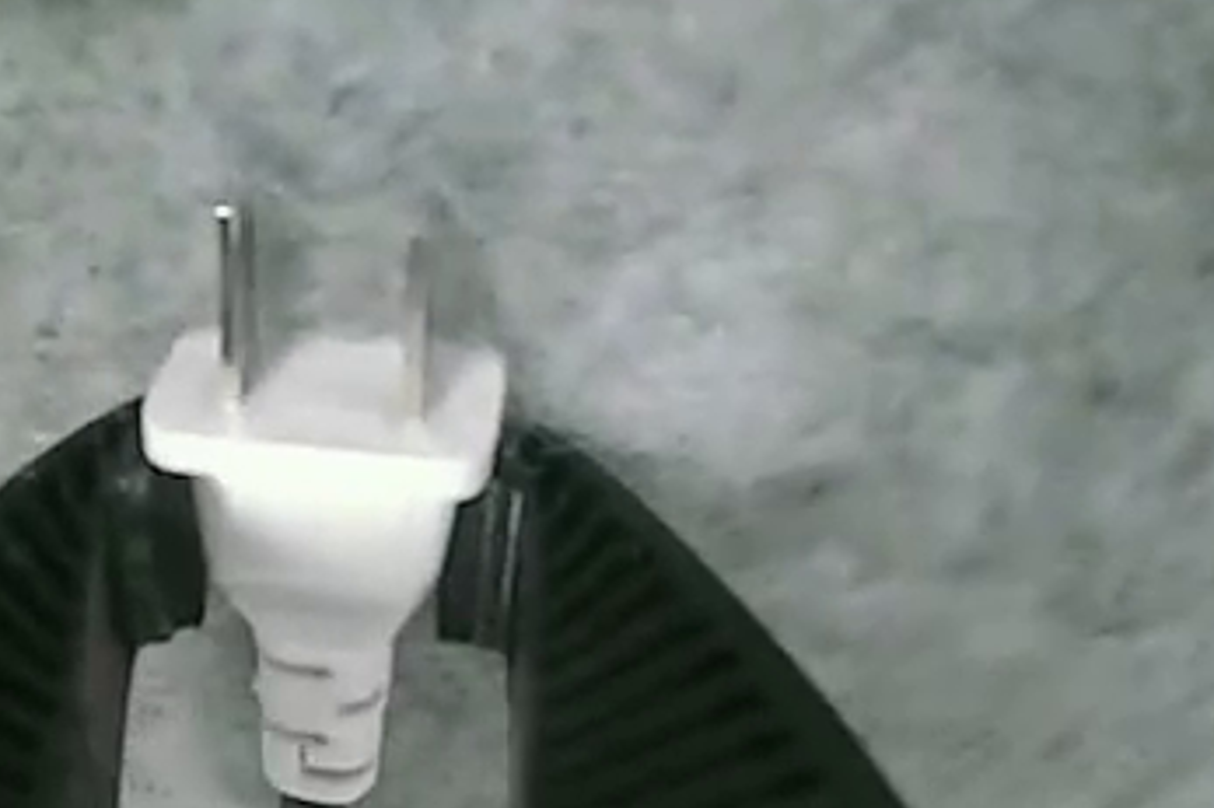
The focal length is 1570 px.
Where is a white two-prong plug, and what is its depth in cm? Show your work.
Location: (337, 452)
Opposite edges: (145, 441), (443, 552)
Apparent size = sqrt((443 - 145)^2 + (552 - 441)^2) = 318 px
True size ≈ 2.2 cm
Depth = focal length * true size / apparent size = 1570 * 2.2 / 318 = 10.9 cm
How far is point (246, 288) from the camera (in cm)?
10.9
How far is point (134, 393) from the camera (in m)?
0.12
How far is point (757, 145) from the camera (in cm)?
10.5
